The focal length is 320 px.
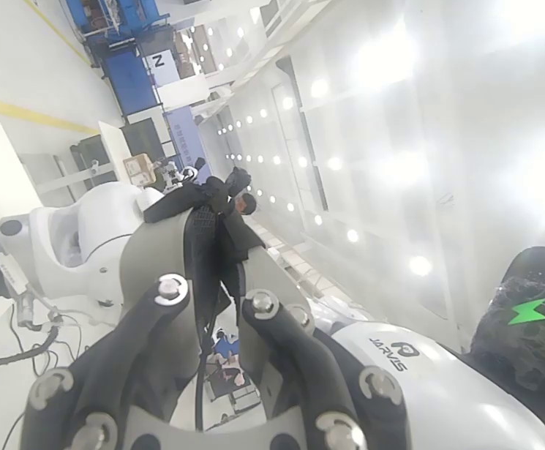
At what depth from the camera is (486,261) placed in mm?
4448

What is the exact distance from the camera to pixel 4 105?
1.987 m

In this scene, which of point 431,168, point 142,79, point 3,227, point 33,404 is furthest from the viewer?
point 142,79

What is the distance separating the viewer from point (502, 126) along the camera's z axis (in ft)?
12.767

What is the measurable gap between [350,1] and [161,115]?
11.962 ft

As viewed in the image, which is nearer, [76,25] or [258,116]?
[76,25]

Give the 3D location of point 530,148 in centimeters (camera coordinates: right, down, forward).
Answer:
(252.5, -78.1, 372.6)

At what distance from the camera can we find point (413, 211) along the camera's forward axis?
515.5cm

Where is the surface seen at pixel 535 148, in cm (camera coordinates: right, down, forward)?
(254.3, -77.1, 368.7)

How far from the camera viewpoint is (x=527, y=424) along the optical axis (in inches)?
18.30

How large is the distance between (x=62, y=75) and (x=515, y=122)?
5.064 m

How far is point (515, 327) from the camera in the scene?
21.98 inches

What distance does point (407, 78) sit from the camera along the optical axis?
4.667m

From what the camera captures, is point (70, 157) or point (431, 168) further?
point (431, 168)

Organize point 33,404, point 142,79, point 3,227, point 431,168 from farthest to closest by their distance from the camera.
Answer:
point 142,79, point 431,168, point 3,227, point 33,404

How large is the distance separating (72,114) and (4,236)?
13.384ft

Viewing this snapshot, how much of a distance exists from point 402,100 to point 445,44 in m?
0.815

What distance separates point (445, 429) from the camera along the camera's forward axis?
0.414 m

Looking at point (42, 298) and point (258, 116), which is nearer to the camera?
point (42, 298)

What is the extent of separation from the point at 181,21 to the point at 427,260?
18.222 ft

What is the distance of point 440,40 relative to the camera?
4.188 meters

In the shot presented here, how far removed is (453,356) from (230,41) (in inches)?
302.27

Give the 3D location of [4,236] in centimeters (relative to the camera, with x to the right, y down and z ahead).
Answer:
(-20.6, 0.9, 22.0)
